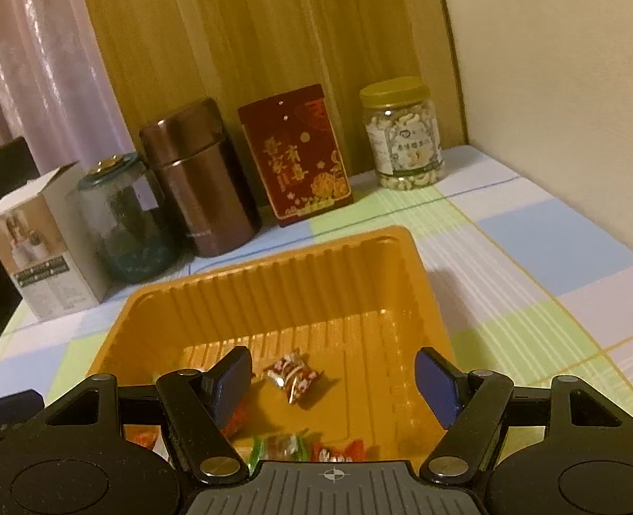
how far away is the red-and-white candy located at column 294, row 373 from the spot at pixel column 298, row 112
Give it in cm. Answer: 30.6 cm
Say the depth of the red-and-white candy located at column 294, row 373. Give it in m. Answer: 0.277 m
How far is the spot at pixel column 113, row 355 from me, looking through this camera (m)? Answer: 0.289 m
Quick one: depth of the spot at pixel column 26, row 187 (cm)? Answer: 43.7 cm
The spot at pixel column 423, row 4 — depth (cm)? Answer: 47.1 cm
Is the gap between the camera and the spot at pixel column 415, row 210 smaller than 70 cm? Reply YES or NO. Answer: YES
